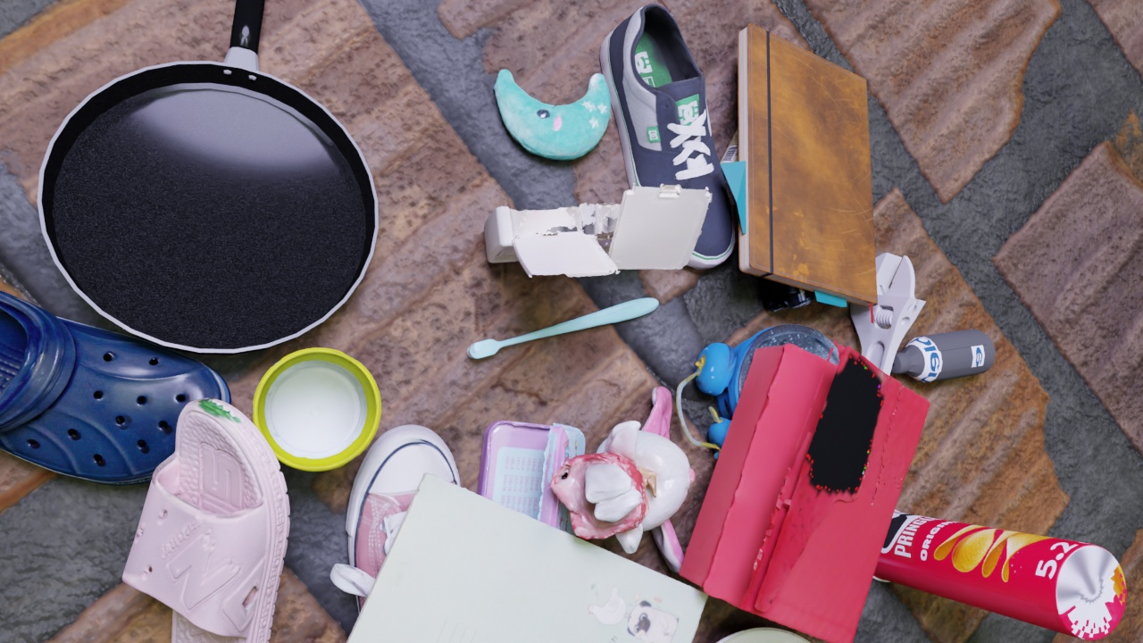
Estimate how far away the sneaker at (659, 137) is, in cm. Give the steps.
Edge pixels: (637, 10), (701, 269)
Actual size across the line of sight ≈ 23.5 cm
Size in the image = sqrt((701 - 637)^2 + (269 - 10)^2) = 267 px
Focal length ≈ 820 px
Distance = focal length * actual size / size in the image = 820 * 23.5 / 267 = 72.2 cm
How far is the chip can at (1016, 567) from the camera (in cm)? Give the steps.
Edge pixels: (886, 533), (1125, 602)
Actual size across the line of sight ≈ 20.8 cm
Size in the image = sqrt((1125 - 886)^2 + (602 - 533)^2) = 249 px
Distance = focal length * actual size / size in the image = 820 * 20.8 / 249 = 68.5 cm
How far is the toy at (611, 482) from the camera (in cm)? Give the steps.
Edge pixels: (666, 389), (667, 564)
Actual size across the line of sight ≈ 13.8 cm
Size in the image = sqrt((667 - 666)^2 + (564 - 389)^2) = 175 px
Distance = focal length * actual size / size in the image = 820 * 13.8 / 175 = 64.7 cm
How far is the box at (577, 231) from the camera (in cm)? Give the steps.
Edge pixels: (485, 242), (704, 223)
Actual size across the line of sight ≈ 16.7 cm
Size in the image = sqrt((704 - 485)^2 + (242 - 223)^2) = 220 px
Distance = focal length * actual size / size in the image = 820 * 16.7 / 220 = 62.2 cm
